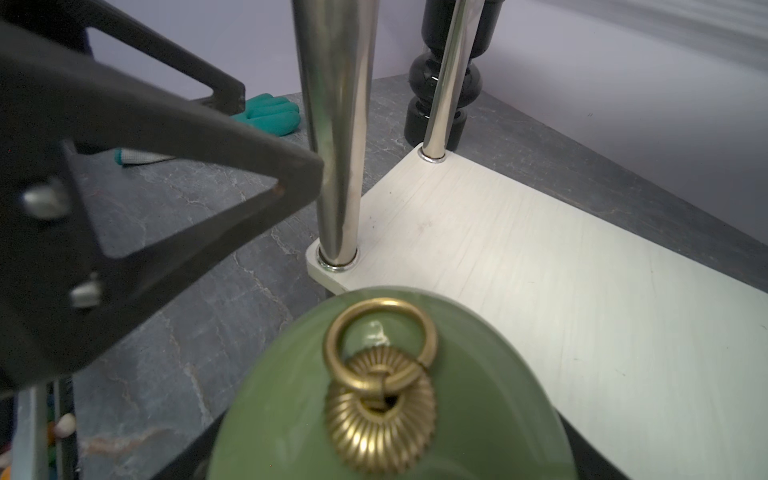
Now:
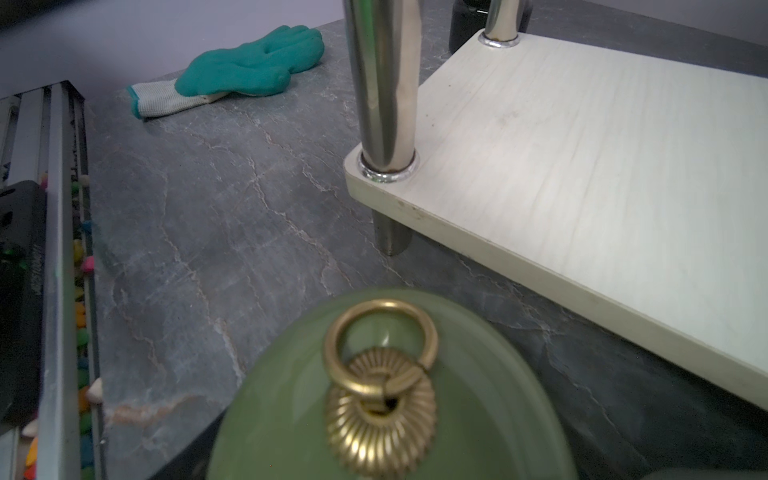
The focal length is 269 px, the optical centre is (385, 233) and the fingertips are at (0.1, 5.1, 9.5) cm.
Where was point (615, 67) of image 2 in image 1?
[502, 193]
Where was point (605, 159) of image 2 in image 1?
[478, 267]
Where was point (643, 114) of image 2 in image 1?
[510, 235]
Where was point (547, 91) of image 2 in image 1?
[455, 207]
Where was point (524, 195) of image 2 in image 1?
[425, 288]
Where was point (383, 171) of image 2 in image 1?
[333, 264]
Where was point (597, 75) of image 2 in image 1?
[489, 198]
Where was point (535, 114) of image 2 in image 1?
[443, 225]
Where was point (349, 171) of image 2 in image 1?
[310, 262]
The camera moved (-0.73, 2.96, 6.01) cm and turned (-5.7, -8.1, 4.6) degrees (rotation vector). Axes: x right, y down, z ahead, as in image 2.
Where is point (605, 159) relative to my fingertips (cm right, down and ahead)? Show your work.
Same point in image 1: (478, 267)
Lens distortion: small
Corrected for the turn = (478, 267) rotated by (5.7, 8.1, -4.6) degrees = (524, 232)
Disparity in x = 524 - 605 = -81 px
Pixels from centre = 524 - 385 = 139 px
Depth = (focal length * move right - pixels from centre * move ahead) / disparity = (269 * (-0.73) - 139 * 6.01) / (-81) = (-196.37 - 835.39) / (-81) = -1031.76 / (-81) = 12.7 cm
Right of the camera ~ 10.4 cm
Down from the camera ~ -3.3 cm
Offset = (right, down, depth) - fingertips = (10.4, -3.3, 12.7) - (0.1, 5.1, 9.5) = (10.3, -8.4, 3.2) cm
Between the fingers? no
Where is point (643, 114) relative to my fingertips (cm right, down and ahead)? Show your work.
Same point in image 1: (510, 235)
Lens distortion: small
Corrected for the turn = (510, 235) rotated by (5.7, 8.1, -4.6) degrees = (559, 195)
Disparity in x = 559 - 643 = -84 px
Pixels from centre = 559 - 385 = 174 px
Depth = (focal length * move right - pixels from centre * move ahead) / disparity = (269 * (-0.73) - 174 * 6.01) / (-84) = (-196.37 - 1045.74) / (-84) = -1242.11 / (-84) = 14.8 cm
Right of the camera ~ 14.2 cm
Down from the camera ~ -6.2 cm
Offset = (right, down, depth) - fingertips = (14.2, -6.2, 14.8) - (0.1, 5.1, 9.5) = (14.1, -11.3, 5.3) cm
Between the fingers? no
